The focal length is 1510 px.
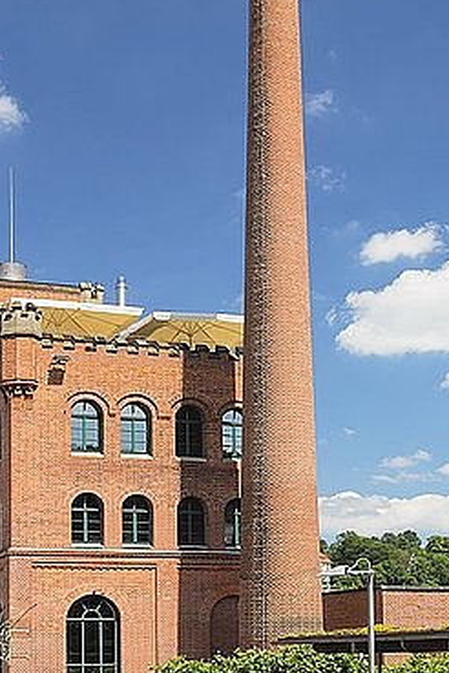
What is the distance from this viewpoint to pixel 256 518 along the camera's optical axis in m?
45.0

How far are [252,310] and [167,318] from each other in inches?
446

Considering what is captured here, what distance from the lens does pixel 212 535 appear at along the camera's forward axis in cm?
4976

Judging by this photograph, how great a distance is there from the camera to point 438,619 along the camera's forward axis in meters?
44.6

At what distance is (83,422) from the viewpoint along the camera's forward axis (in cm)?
4831

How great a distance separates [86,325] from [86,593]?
40.4 ft

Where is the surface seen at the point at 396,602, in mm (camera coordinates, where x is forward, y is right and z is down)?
(43700, 4951, 7656)

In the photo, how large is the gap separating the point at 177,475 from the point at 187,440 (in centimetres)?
131

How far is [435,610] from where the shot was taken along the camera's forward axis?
146ft

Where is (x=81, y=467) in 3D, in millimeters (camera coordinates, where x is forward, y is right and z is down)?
(47817, -4538, 4165)

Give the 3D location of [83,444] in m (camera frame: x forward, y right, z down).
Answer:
(48.19, -4.52, 3.44)

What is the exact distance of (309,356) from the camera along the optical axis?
45875 millimetres

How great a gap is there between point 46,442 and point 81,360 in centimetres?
294

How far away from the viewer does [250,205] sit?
152 feet

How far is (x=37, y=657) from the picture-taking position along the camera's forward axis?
4567 centimetres

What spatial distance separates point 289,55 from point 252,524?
1450 cm

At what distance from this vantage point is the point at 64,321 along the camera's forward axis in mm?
54980

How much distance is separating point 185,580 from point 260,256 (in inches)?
432
